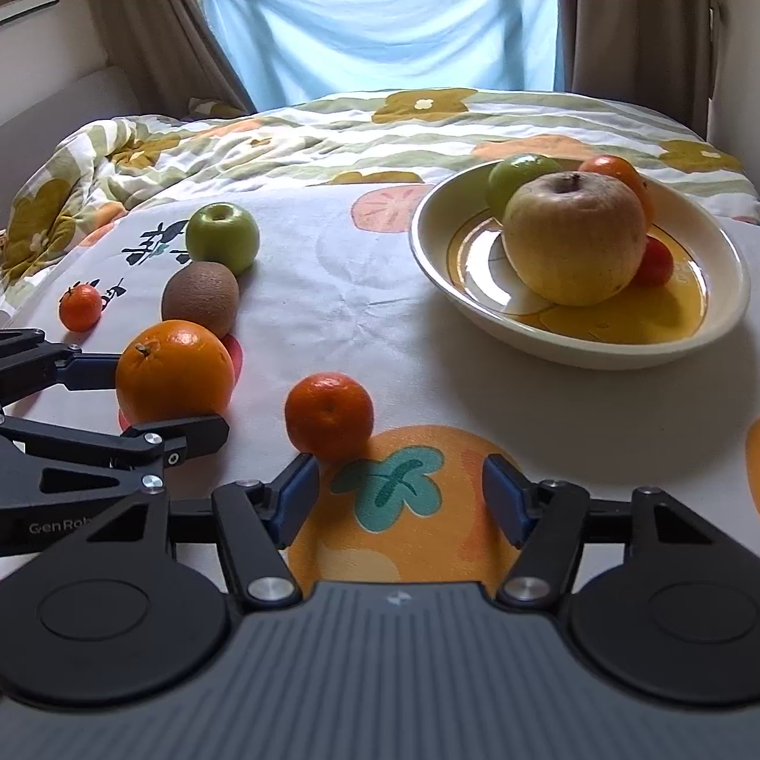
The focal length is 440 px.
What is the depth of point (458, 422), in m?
0.19
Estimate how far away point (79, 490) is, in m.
0.10
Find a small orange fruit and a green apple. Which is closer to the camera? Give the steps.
Small orange fruit: at (328, 410), depth: about 16.8 cm
Green apple: at (221, 230), depth: about 26.0 cm
Comparison: 16.8 < 26.0
Closer to the camera: small orange fruit
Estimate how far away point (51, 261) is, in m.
0.79
